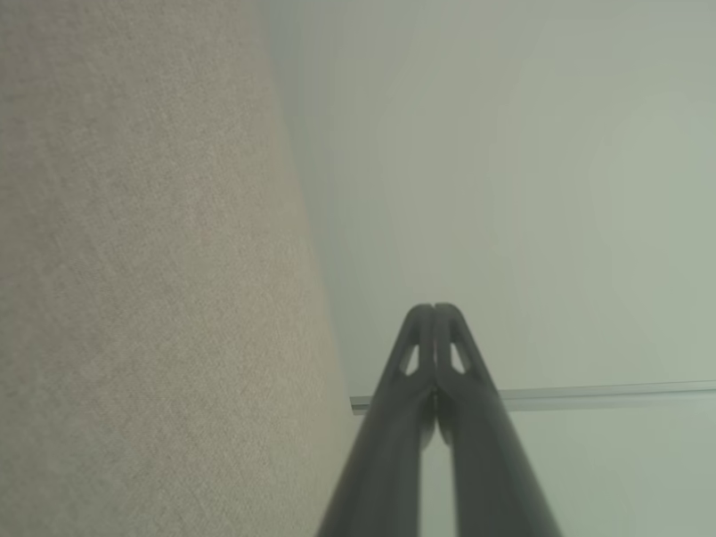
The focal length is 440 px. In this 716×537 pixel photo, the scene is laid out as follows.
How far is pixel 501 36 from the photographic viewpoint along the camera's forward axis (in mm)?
536

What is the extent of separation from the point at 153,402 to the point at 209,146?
0.14 meters

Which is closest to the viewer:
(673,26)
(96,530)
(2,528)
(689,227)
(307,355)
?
(2,528)

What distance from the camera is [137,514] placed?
0.20m

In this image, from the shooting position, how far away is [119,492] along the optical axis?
0.19 metres

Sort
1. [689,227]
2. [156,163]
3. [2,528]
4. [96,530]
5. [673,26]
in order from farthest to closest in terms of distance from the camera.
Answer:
[689,227] > [673,26] > [156,163] > [96,530] > [2,528]

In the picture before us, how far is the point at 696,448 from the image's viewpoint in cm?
75.5

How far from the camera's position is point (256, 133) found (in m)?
0.32

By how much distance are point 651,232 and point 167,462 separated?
0.67m

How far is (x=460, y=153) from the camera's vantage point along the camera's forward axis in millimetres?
622

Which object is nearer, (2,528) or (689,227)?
(2,528)

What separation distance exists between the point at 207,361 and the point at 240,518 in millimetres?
102

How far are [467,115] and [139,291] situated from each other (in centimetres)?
51.1

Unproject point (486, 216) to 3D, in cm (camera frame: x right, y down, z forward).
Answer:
(19.7, -7.9, 65.6)

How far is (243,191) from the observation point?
0.30 m

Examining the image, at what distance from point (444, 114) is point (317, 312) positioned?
347 millimetres

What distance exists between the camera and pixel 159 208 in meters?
0.22

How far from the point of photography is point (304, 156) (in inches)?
27.21

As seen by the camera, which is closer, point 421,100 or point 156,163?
point 156,163

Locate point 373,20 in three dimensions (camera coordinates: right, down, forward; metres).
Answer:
(0.019, -0.324, 0.566)

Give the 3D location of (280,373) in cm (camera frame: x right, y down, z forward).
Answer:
(-5.5, 7.6, 33.4)

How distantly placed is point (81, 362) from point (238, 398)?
0.11 m

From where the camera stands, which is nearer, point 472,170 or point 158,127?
point 158,127
